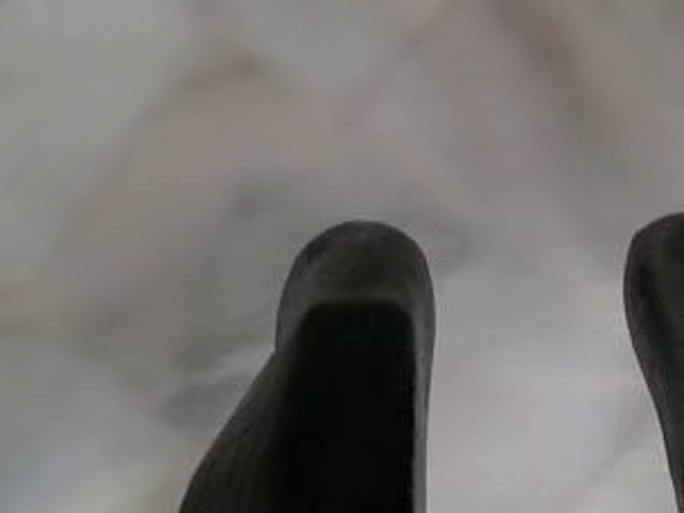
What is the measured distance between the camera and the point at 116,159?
680mm

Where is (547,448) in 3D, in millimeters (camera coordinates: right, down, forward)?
(147, 138, 647)

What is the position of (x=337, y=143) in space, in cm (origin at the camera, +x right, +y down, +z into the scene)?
(-0.3, -8.3, 67.6)

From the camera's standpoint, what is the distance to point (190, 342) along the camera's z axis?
0.661 metres

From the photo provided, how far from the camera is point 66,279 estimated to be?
669mm

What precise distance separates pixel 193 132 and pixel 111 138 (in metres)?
0.060

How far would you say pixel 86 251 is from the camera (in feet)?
2.202

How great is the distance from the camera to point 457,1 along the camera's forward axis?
71.9 centimetres

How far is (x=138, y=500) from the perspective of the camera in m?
0.650

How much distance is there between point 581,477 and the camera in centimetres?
64.4

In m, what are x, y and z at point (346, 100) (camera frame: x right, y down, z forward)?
(0.004, -0.117, 0.685)

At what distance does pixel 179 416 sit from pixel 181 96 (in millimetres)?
236

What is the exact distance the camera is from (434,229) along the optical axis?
0.664m

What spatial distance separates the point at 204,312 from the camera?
66.3 centimetres
